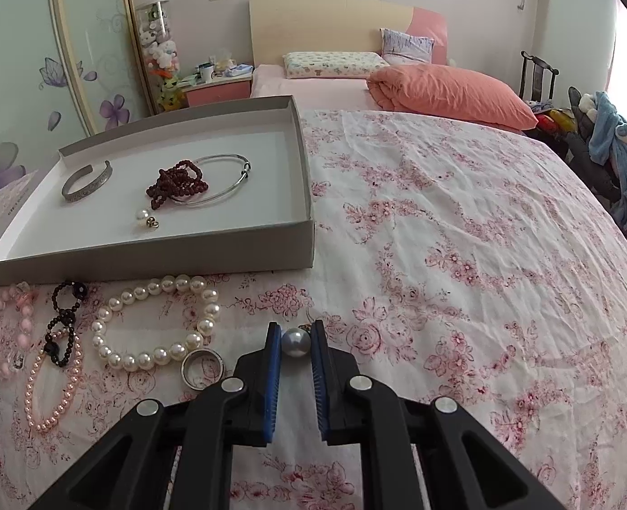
- the spot at (216,373) depth estimate: 0.115 m
- depth to the spot at (327,349): 0.092 m
- Distance (the spot at (291,224), the spot at (349,123)): 0.219 m
- the spot at (139,48) depth estimate: 1.354 m
